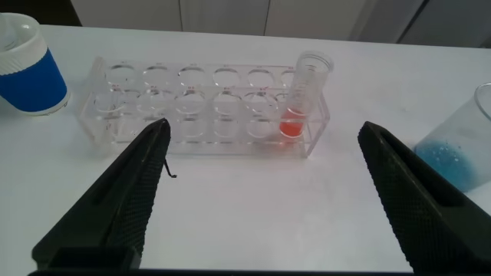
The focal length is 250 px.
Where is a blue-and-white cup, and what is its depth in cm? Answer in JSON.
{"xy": [28, 69], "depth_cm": 24.9}
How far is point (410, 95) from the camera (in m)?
0.373
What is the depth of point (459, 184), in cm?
27.3
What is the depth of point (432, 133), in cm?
27.7
